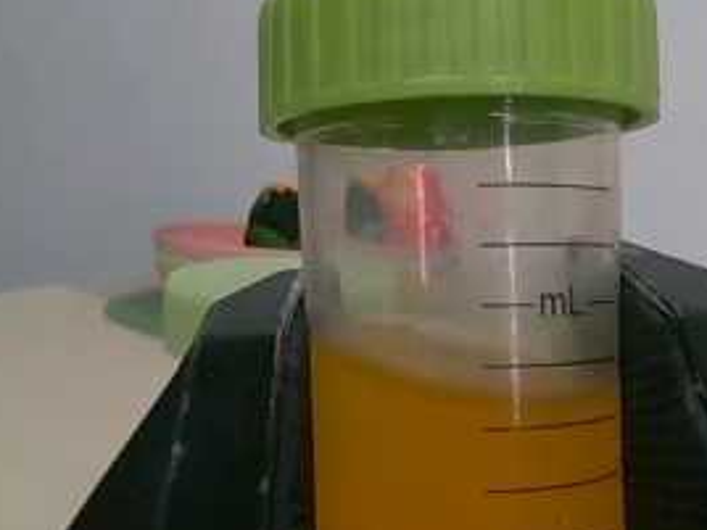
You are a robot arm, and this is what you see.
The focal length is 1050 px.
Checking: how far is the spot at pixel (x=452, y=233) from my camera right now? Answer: 0.079 m
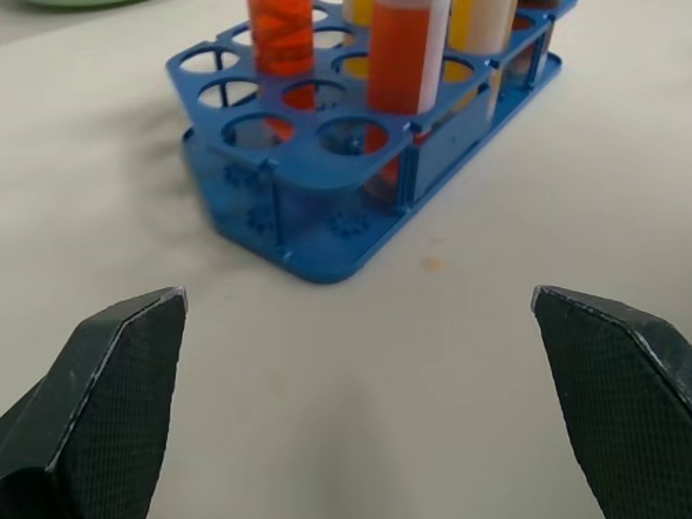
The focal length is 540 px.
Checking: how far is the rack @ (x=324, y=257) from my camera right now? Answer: 0.210 m
